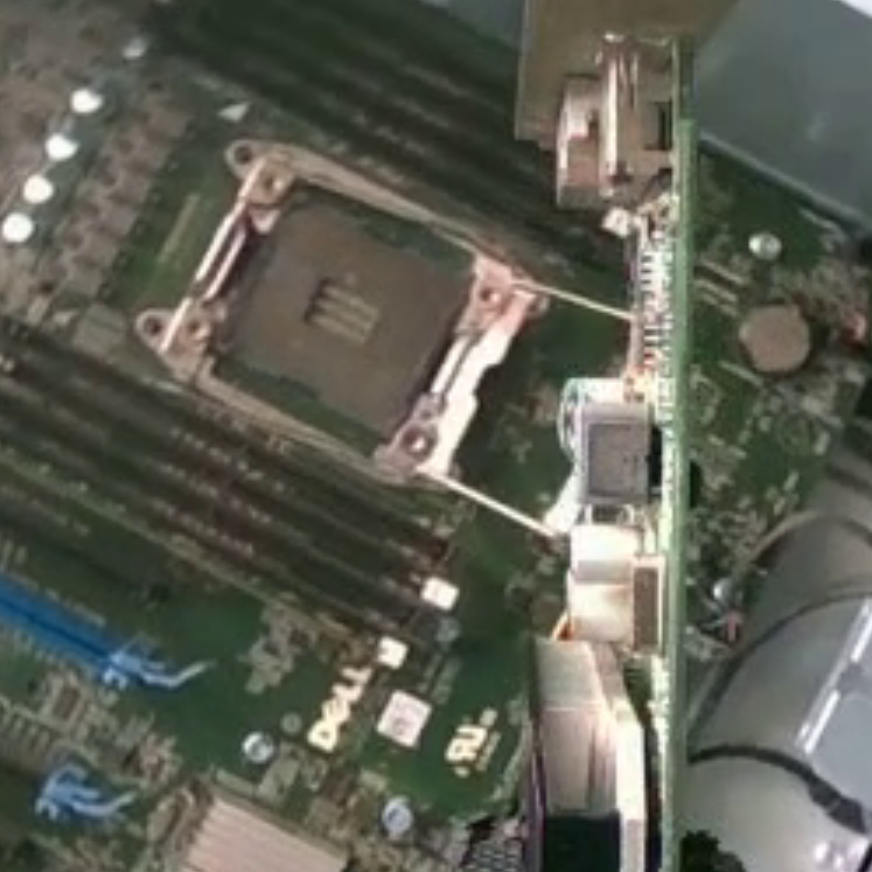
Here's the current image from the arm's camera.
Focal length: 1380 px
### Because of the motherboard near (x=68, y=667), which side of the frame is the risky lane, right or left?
left

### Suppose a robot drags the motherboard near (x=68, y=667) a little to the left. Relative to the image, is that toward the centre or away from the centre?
away from the centre

